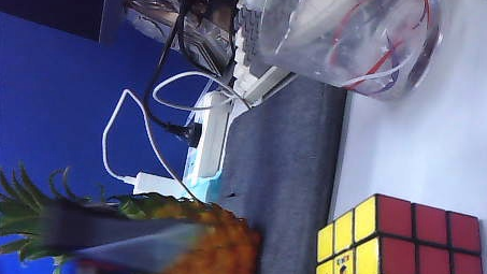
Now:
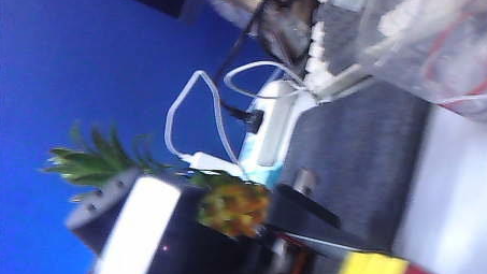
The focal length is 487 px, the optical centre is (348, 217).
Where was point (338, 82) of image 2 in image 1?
[262, 83]
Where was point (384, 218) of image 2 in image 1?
[314, 205]
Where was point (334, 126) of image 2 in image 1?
[264, 126]
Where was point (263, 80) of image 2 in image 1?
[198, 94]
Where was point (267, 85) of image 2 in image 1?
[201, 98]
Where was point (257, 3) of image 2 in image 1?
[176, 17]
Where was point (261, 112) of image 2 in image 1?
[199, 124]
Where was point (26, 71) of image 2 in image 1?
out of view
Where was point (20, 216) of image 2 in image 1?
out of view
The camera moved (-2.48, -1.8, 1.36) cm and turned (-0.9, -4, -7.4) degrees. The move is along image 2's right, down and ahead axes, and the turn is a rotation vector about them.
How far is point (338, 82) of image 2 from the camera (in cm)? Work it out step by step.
Same point in image 1: (262, 83)
Lens distortion: small
Without the rotation = (262, 83) rotated by (0.9, 4, 7.4) degrees = (315, 68)
Shift in x = 315 - 338 = -23 px
Pixels from centre = 315 - 348 = -33 px
Depth = (focal length * move right - pixels from centre * move ahead) / shift = (487 * (-2.48) - (-33) * 1.36) / (-23) = (-1207.76 - (-44.88)) / (-23) = -1162.88 / (-23) = 50.6 cm
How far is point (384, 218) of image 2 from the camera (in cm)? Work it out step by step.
Same point in image 1: (314, 205)
Lens distortion: small
Without the rotation = (314, 205) rotated by (0.9, 4, 7.4) degrees = (350, 195)
Shift in x = 350 - 384 = -34 px
Pixels from centre = 350 - 348 = 2 px
Depth = (focal length * move right - pixels from centre * move ahead) / shift = (487 * (-2.48) - 2 * 1.36) / (-34) = (-1207.76 - 2.72) / (-34) = -1210.48 / (-34) = 35.6 cm
